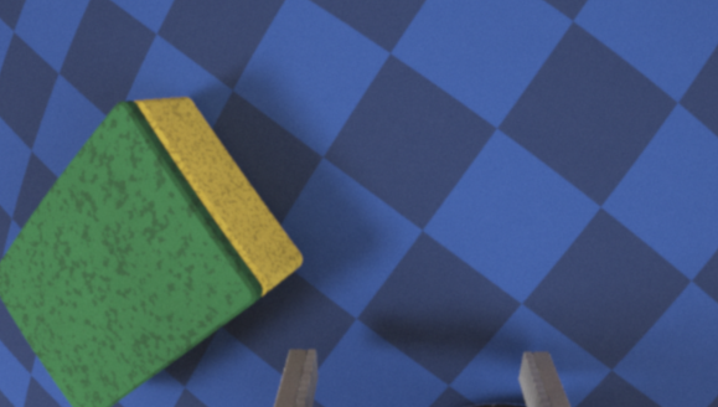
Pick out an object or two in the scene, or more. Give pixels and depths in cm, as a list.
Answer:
- sponge (139, 253): 14.9 cm

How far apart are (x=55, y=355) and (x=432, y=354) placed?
5.28 inches

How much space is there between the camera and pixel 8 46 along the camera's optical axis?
197mm

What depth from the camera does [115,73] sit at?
18.1 centimetres

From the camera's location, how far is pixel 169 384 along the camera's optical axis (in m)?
0.203

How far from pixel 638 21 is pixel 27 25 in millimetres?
224

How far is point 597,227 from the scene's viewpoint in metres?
0.144

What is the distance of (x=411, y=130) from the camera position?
0.155 metres

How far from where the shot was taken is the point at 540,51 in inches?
5.49

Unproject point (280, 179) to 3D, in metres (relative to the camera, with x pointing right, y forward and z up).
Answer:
(-0.024, 0.170, 0.008)

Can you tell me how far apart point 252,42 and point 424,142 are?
2.44 inches

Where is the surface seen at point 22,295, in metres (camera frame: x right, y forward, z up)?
(-0.123, 0.172, -0.033)

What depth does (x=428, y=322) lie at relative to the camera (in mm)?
165

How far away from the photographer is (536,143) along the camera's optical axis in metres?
0.145
